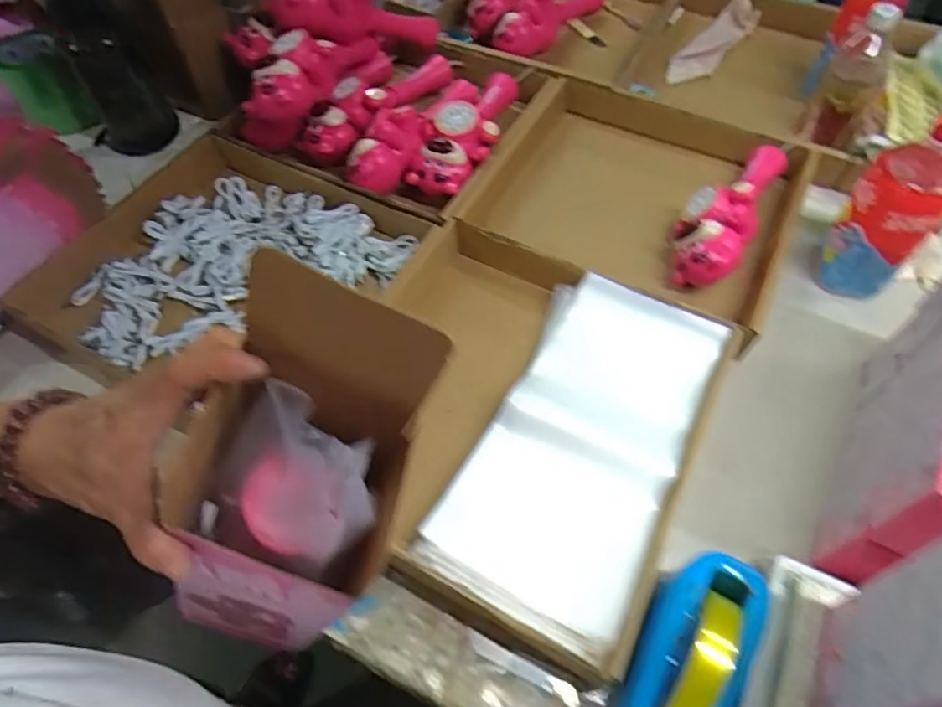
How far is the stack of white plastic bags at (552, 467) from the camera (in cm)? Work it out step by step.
Opposite edges: (665, 302), (508, 617)
Physical size ~ 36.2 cm
Size in pixels = sqrt((665 - 508)**2 + (617 - 302)**2) = 352 px
Focal length ~ 590 px
Depth = focal length * physical size / size in pixels = 590 * 36.2 / 352 = 60.7 cm
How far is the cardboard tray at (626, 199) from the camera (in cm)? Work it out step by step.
Opposite edges: (445, 208), (765, 318)
Physical size ~ 45.7 cm
Size in pixels = sqrt((765 - 445)**2 + (318 - 208)**2) = 338 px
Depth = focal length * physical size / size in pixels = 590 * 45.7 / 338 = 79.8 cm
